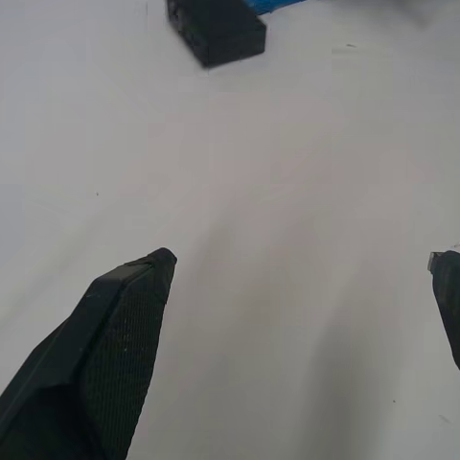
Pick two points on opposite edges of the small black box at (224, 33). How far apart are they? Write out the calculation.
True size ≈ 5.6 cm
Edges: (178, 33), (265, 33)
Apparent size = 265 - 178 = 87 px
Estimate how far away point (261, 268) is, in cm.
16.5
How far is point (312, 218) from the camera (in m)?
0.18
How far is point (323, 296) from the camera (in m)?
0.16
